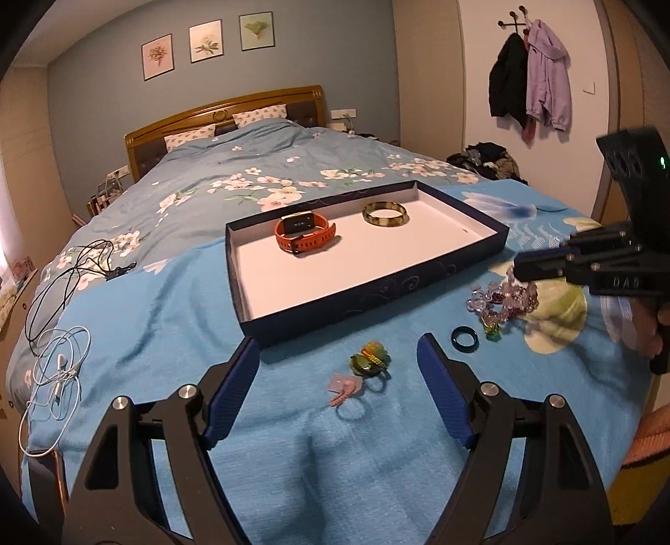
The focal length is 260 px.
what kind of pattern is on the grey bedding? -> a floral print
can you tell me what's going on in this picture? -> a gripper is reaching over a bed in a bedroom, where a shallow box with a watch and a bangle in it sits near some small jewelry and loose cables.
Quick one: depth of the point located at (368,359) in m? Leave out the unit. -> 0.164
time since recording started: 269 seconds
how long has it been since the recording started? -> 269 seconds
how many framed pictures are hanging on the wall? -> three
